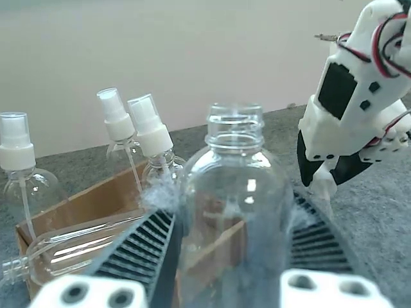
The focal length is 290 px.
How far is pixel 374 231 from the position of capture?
0.257 meters

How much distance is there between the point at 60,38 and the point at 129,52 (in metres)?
0.091

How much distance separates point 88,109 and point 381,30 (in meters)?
0.392

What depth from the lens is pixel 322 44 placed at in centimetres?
45.1

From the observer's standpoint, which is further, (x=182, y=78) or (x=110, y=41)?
(x=182, y=78)

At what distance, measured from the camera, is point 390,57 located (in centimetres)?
15.1

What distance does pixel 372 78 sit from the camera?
0.160 m

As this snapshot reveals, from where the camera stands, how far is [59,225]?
27.7cm

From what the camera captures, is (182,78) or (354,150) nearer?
(354,150)

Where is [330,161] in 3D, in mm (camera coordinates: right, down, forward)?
(98, 6, 227)

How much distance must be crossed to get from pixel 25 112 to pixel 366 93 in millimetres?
439

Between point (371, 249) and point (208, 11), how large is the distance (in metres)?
0.345

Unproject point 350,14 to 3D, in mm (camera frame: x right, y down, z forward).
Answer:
(219, -209, 435)

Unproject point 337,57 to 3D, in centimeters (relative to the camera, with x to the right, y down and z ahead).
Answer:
(7.7, -5.5, 16.8)

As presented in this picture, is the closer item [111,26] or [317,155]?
[317,155]

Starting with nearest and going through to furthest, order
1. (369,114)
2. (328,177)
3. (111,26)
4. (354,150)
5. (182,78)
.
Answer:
(369,114) → (354,150) → (328,177) → (111,26) → (182,78)

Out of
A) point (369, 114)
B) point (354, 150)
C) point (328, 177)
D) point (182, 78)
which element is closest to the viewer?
point (369, 114)

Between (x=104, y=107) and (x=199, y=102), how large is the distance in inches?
9.33

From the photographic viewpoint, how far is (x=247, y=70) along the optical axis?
44.9 cm

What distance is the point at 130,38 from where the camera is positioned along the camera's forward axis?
0.401 m

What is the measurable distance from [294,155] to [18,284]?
323 millimetres

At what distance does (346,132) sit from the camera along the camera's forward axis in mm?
195

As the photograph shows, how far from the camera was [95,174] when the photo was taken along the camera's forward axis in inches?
15.49
